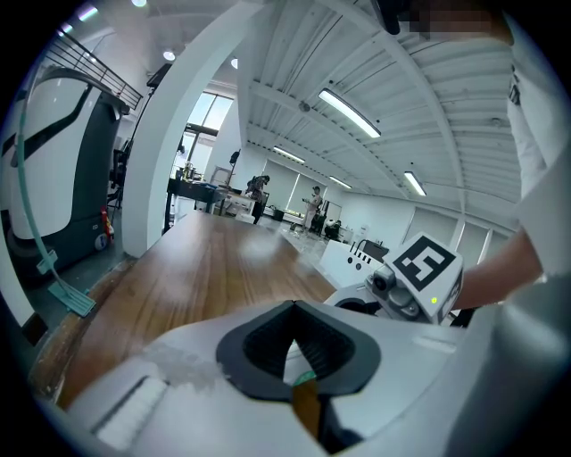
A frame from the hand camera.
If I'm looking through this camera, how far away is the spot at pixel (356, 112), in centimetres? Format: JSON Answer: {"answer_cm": 141.1}
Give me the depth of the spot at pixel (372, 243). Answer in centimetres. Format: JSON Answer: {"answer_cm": 431.4}
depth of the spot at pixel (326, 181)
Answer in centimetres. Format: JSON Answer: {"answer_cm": 504.2}
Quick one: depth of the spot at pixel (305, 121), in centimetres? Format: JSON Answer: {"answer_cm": 251.6}
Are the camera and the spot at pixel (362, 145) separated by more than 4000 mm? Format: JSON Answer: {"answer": false}
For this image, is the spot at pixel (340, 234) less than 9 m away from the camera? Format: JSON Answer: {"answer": true}
